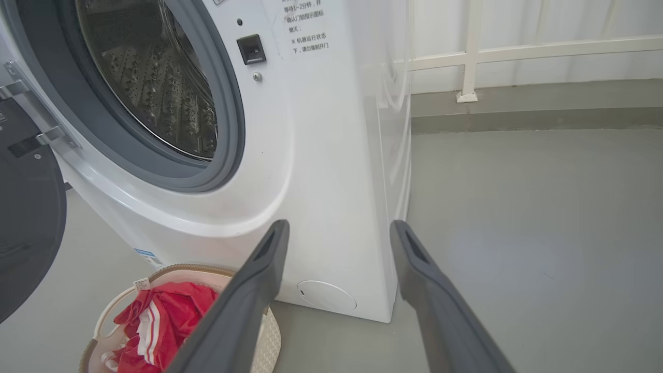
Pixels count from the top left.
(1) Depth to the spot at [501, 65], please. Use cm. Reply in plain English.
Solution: The distance between the lens and the spot at [501, 65] is 82.8 cm.
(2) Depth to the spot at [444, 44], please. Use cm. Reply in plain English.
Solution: The distance between the lens and the spot at [444, 44] is 78.0 cm.
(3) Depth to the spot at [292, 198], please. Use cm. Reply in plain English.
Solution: The distance between the lens and the spot at [292, 198] is 27.9 cm.
